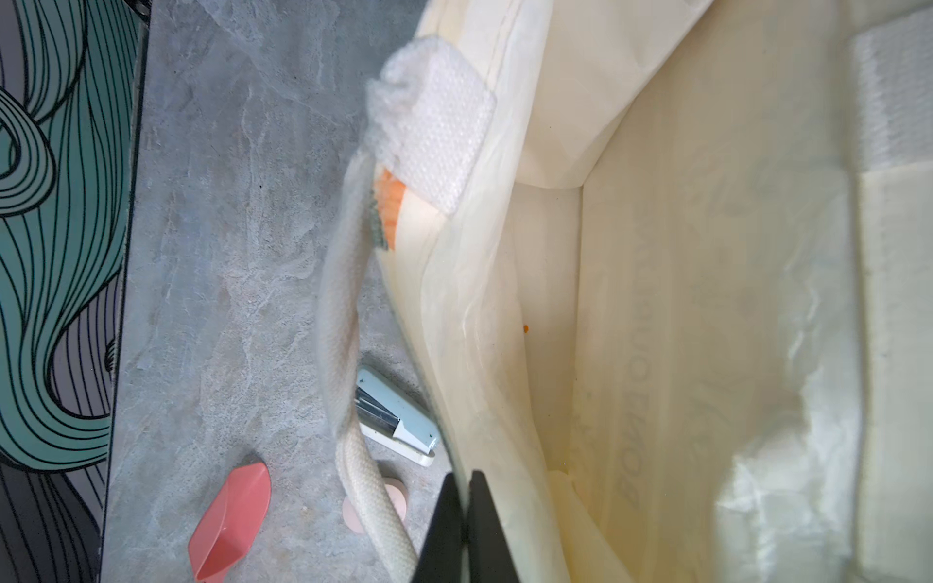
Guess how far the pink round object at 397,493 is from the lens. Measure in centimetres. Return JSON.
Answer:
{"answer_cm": 31.2}
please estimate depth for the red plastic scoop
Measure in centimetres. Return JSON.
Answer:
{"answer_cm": 29.5}
